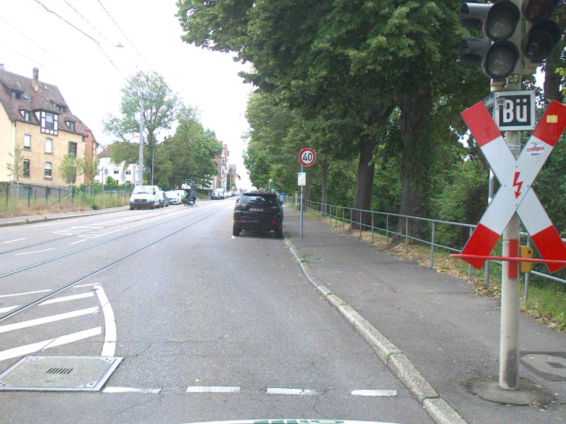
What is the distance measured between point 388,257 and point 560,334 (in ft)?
23.4

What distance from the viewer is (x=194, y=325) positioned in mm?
6571

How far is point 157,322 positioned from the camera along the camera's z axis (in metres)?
6.71

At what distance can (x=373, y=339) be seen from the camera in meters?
6.11

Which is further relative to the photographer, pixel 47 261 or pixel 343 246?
pixel 343 246

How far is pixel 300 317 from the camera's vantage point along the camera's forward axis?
7.13 metres

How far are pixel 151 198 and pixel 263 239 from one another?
2768cm

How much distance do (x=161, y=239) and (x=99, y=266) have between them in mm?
6393

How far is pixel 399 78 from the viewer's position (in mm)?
13904

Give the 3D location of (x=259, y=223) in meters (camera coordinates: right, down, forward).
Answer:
(-0.83, 0.37, 19.93)

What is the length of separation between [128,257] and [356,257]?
17.2 ft

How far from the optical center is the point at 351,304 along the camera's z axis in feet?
25.3

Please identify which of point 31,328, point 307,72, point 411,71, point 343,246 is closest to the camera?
point 31,328

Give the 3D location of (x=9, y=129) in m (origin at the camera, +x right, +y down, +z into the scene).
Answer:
(-32.76, -9.42, 67.68)

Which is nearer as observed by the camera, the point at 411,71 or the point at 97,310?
the point at 97,310

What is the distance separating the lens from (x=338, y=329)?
6579 mm

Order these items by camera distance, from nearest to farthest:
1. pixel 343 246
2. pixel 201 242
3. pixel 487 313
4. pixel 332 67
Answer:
1. pixel 487 313
2. pixel 332 67
3. pixel 343 246
4. pixel 201 242

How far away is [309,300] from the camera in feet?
27.4

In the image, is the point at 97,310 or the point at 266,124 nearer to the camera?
the point at 97,310

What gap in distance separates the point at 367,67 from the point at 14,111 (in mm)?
68664

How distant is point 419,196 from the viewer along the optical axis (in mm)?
14406

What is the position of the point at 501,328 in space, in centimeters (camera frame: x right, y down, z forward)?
(234, 119, 617)

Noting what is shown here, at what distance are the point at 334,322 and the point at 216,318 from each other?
4.76 feet
